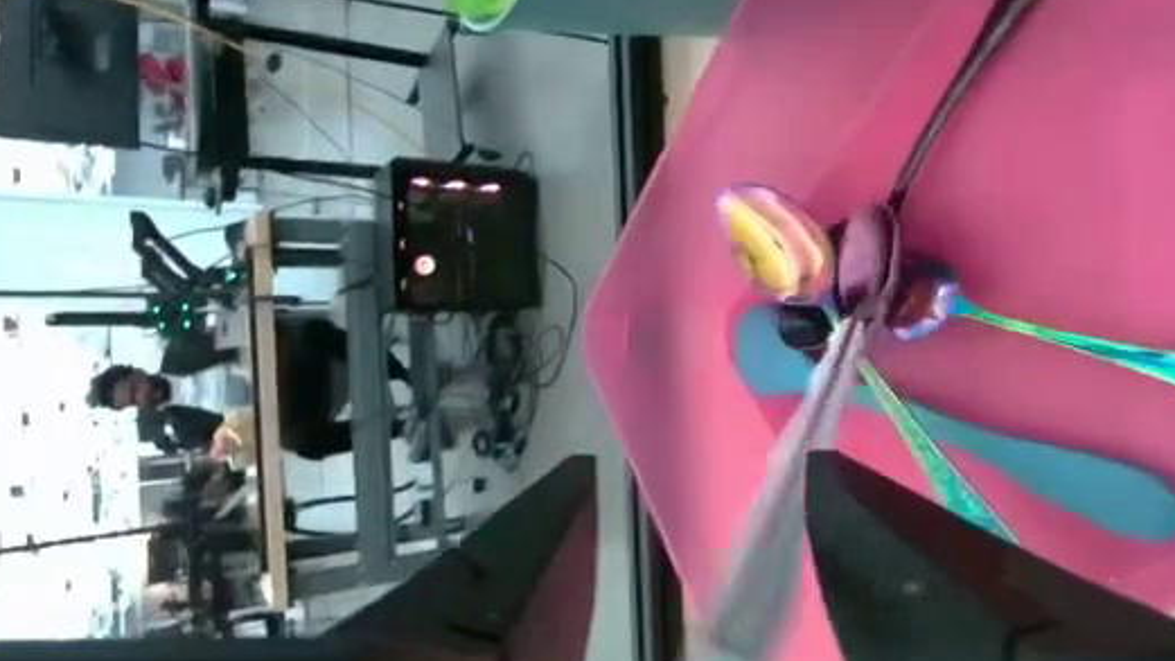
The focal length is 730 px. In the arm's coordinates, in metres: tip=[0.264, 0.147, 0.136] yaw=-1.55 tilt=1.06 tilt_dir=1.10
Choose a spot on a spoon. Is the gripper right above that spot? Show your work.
Spoon: pixel (1101, 488)
Where the gripper would land: (1159, 442)
Offset right in the picture: about -0.014 m
Offset up in the picture: about -0.013 m
Picture right, in the arm's axes = (cos(yaw), sin(yaw)) = (cos(-1.55), sin(-1.55)) = (0.021, -1.000)
Picture up, in the arm's axes = (-sin(yaw), cos(yaw)) = (1.000, 0.021)
Move = offset right * picture right + offset up * picture up = -0.014 * (0.021, -1.000) + (-0.013) * (1.000, 0.021) = (-0.013, 0.014) m
New position = tip + move = (0.264, 0.147) + (-0.013, 0.014) = (0.251, 0.161) m
Distance to move = sqrt((-0.013)^2 + 0.014^2) = 0.019 m
Lined up (within 0.02 m)? 0.019 < 0.02, so yes
